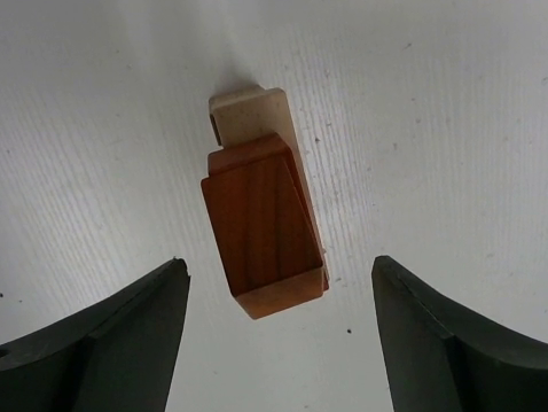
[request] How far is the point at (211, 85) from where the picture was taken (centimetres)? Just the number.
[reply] 24.4
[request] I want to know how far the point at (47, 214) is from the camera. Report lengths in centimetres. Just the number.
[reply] 25.5
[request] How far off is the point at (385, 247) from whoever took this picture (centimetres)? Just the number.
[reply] 29.2
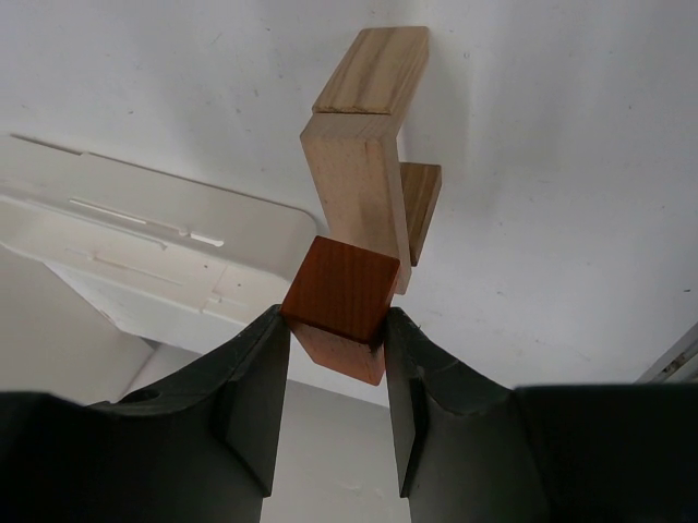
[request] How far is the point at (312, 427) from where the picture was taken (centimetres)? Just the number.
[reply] 68.2
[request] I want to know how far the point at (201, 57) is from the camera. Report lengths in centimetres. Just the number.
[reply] 22.1
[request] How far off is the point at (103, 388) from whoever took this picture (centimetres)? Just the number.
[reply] 71.7
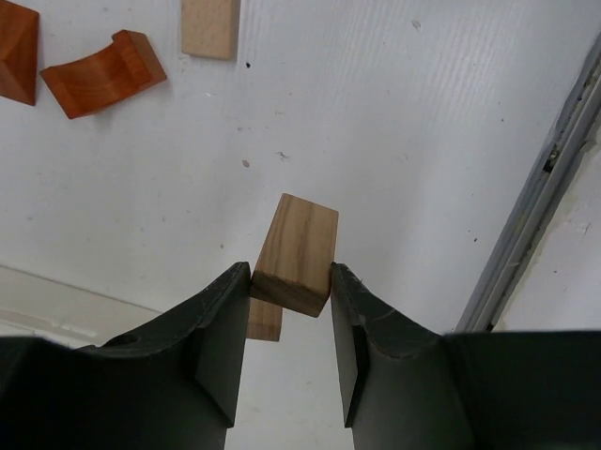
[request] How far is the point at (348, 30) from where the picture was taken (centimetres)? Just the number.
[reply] 23.1
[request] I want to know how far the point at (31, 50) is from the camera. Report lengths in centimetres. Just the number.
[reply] 22.7
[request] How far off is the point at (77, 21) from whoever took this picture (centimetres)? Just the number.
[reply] 22.6
